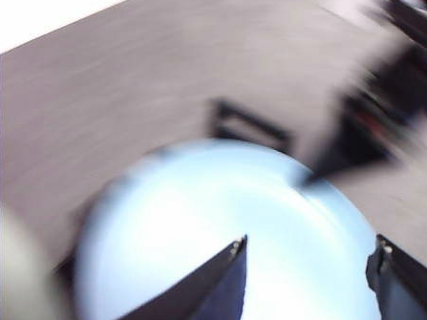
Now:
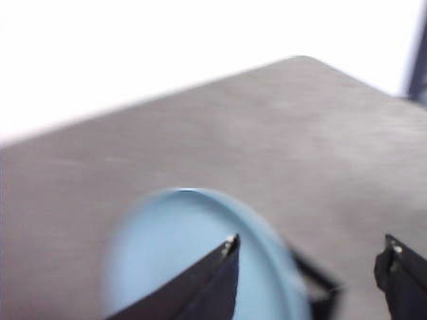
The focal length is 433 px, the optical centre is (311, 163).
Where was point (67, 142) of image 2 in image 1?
[40, 53]
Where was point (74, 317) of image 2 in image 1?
[89, 187]
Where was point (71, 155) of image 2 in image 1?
[47, 63]
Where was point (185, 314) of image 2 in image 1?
on the gripper
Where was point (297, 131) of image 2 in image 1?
[253, 23]
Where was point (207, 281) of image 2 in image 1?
on the gripper
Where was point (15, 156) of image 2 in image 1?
out of view
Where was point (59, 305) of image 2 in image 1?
[73, 179]
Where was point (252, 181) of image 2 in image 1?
[218, 70]
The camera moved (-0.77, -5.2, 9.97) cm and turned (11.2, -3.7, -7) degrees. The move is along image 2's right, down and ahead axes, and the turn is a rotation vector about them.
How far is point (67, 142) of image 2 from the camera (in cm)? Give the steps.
In image 1: (40, 53)
Lens distortion: small
With the camera's turn undone = (40, 53) rotated by (-11.2, 3.7, 7) degrees = (95, 114)
Disparity in x = 95 - 67 = 28 px
Pixels from centre = 95 - 311 = -216 px
Depth = (focal length * move right - pixels from centre * move ahead) / disparity = (433 * (-0.77) - (-216) * 9.97) / 28 = (-333.41 - (-2153.52)) / 28 = 1820.11 / 28 = 65.0 cm
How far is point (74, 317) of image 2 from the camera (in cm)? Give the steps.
In image 1: (89, 187)
Lens distortion: small
With the camera's turn undone = (89, 187) rotated by (-11.2, 3.7, 7) degrees = (112, 246)
Disparity in y = 246 - 317 = -71 px
Pixels from centre = 246 - 163 = 83 px
Depth = (focal length * move down - pixels from centre * move ahead) / disparity = (433 * (-5.2) - 83 * 9.97) / (-71) = (-2251.6 - 827.51) / (-71) = -3079.11 / (-71) = 43.4 cm
